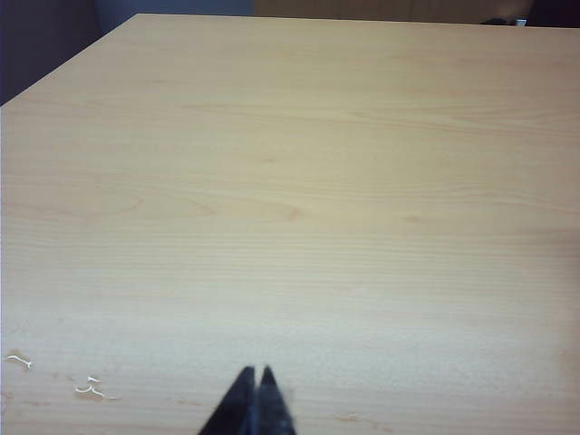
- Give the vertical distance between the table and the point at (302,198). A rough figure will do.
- 0.00 m
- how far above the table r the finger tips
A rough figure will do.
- 0.12 m
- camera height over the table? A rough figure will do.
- 0.21 m
